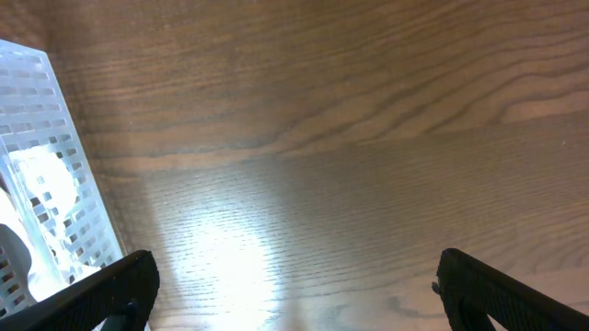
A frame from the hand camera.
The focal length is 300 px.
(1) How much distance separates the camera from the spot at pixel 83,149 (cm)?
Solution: 28.5
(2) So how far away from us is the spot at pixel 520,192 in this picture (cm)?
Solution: 31.1
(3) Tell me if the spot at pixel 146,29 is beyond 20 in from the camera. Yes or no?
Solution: No.
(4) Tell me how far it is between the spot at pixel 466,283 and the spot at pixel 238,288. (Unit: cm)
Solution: 28.8
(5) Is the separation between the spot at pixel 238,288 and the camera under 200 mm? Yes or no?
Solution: No.
